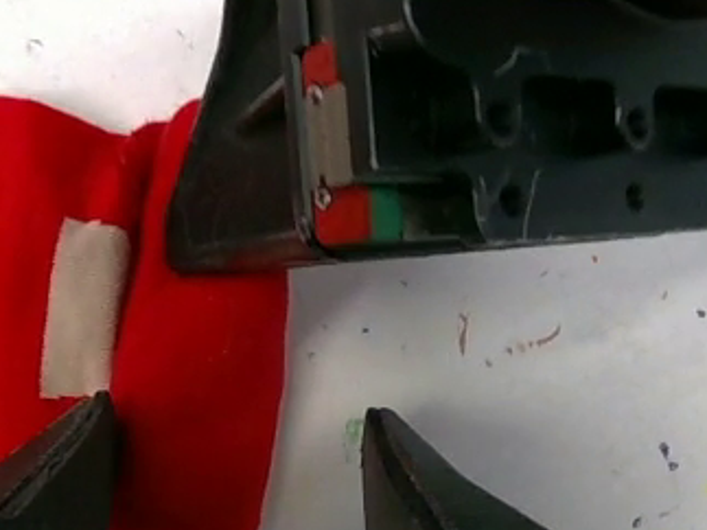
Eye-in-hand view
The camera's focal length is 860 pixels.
As far as I can tell, the surface at (294, 344) is 182 mm from the camera.
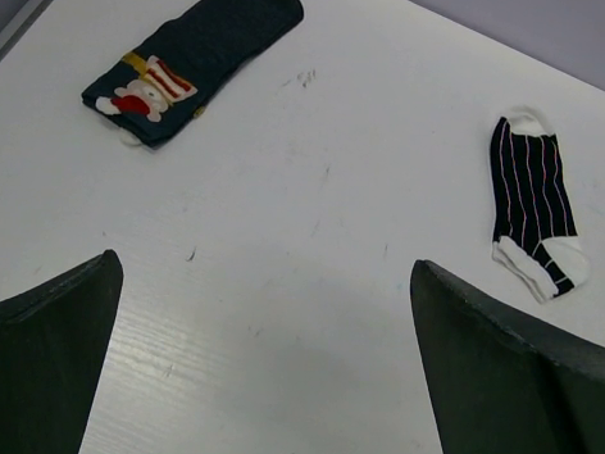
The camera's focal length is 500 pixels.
As far as I can tell, the surface at (86, 226) is 380 mm from the camera.
